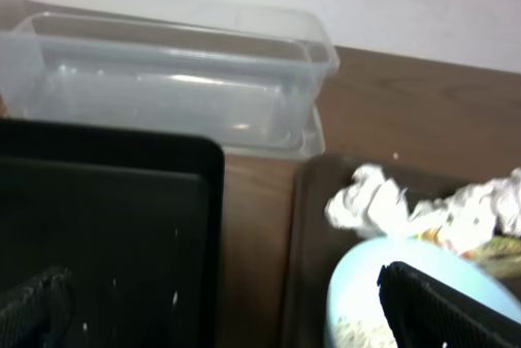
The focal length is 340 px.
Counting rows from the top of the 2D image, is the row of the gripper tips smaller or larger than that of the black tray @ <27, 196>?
larger
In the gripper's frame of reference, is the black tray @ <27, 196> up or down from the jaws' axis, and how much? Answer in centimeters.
down 7.5 cm
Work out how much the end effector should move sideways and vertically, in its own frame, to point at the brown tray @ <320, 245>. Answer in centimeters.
right 7.6 cm, down 10.4 cm
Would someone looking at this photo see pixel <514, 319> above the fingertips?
no
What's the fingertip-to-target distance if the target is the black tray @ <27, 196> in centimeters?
24.4 cm
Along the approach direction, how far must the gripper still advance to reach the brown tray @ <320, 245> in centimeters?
14.0 cm
